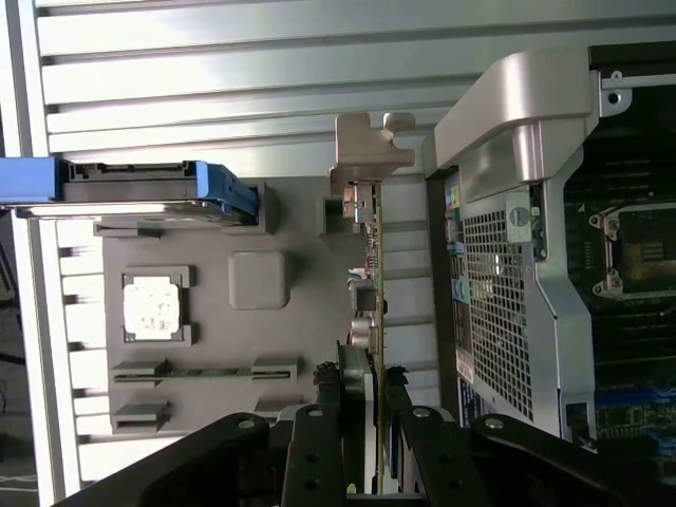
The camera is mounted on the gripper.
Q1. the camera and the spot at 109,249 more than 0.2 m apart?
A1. yes

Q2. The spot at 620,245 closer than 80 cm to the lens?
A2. yes

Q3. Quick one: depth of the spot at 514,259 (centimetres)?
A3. 21.6 cm

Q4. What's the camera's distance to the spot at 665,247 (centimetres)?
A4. 33.3 cm

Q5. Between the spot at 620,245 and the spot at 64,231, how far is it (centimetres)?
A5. 45.8 cm

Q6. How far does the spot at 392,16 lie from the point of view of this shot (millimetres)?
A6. 345 mm

